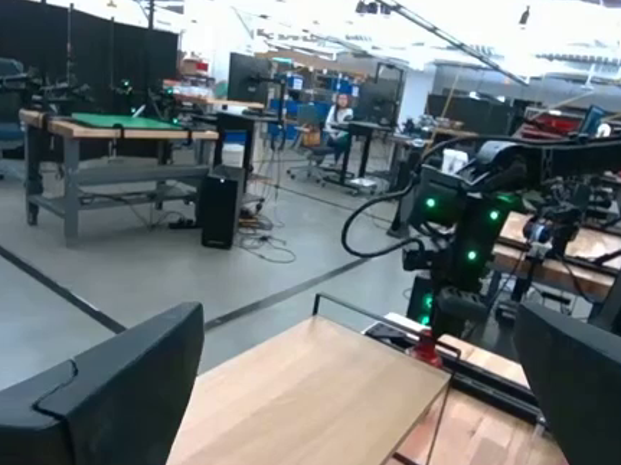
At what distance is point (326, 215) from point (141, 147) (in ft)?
6.672

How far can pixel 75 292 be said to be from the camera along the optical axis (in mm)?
2668

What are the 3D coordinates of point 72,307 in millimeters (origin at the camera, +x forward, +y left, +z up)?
(2522, 1276, -404)

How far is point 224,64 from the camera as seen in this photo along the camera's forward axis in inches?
209.23

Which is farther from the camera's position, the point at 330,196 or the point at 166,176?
the point at 330,196

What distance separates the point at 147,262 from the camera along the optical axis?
3.262m

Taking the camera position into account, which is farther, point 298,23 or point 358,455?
point 298,23

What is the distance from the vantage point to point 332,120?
17.872 feet

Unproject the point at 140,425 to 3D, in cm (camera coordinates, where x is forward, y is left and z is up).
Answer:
(7.7, 2.8, -3.2)

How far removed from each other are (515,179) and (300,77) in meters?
5.170

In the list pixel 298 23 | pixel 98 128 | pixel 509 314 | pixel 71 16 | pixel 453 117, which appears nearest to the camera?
pixel 509 314

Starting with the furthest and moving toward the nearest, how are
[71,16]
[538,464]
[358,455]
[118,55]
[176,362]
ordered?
[118,55]
[71,16]
[538,464]
[358,455]
[176,362]

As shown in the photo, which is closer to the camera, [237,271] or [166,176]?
[237,271]

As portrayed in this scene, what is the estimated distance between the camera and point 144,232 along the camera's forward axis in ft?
12.635

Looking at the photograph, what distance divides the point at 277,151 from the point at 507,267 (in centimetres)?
424.8

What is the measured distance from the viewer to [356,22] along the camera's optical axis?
517.2 cm

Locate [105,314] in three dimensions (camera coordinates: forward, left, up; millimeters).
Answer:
(2487, 1083, -437)

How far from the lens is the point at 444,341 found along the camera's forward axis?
3.050 ft

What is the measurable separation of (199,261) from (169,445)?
3440 mm

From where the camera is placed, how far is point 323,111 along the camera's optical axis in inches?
215.02

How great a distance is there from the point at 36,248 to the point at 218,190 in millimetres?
1297

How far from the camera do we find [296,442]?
0.402 m

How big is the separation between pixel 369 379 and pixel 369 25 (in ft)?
17.291
